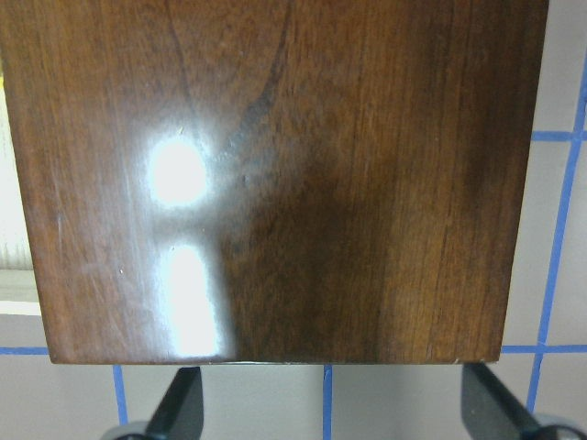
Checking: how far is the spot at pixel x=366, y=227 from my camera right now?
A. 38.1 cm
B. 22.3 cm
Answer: B.
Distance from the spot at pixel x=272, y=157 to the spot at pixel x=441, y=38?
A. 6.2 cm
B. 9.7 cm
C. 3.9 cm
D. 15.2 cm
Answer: B.
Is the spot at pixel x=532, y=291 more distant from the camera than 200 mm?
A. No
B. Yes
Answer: B.
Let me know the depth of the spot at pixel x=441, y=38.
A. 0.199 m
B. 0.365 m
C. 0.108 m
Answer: A.
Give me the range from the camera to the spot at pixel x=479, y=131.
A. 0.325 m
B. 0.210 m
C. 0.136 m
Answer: B.
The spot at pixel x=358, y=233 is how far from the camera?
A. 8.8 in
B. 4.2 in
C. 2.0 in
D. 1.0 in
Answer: A.
